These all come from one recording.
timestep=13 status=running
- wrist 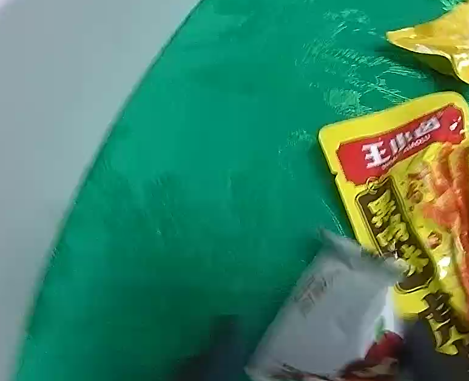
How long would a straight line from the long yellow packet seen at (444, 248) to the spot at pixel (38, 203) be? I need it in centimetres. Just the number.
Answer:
16.2
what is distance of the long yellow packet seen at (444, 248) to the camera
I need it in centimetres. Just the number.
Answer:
11.1
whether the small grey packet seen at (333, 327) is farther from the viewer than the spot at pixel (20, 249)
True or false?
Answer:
False.
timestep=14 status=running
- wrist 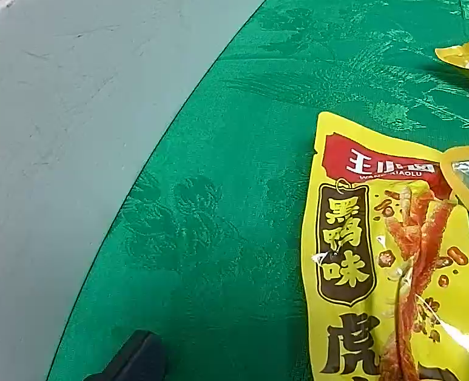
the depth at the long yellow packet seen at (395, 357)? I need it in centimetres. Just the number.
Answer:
8.4
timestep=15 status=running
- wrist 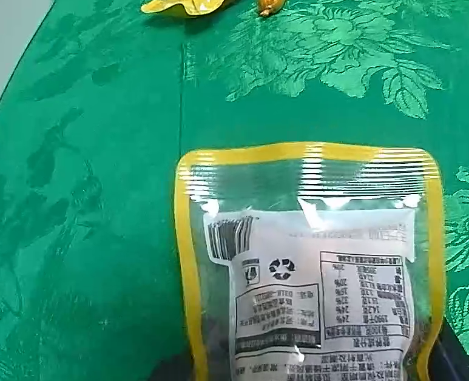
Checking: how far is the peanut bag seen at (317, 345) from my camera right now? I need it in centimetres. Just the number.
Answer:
9.1
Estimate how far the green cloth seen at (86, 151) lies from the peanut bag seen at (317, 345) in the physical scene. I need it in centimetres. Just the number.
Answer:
15.5
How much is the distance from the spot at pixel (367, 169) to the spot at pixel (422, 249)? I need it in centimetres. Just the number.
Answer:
3.3
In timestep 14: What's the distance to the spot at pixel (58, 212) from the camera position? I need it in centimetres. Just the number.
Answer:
12.5
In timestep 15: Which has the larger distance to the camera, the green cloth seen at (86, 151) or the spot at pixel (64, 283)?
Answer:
green cloth seen at (86, 151)
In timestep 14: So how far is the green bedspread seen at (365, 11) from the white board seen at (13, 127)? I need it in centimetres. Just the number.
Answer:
26.0
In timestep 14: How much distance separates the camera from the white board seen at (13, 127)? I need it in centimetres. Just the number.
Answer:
10.1
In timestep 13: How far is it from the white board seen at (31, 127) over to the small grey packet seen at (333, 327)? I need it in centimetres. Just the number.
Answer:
13.5
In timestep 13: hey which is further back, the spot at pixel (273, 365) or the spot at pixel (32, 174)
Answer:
spot at pixel (32, 174)
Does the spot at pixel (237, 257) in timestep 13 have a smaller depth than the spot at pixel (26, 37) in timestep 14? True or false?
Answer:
False.
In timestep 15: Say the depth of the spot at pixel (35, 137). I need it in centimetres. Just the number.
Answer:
21.1
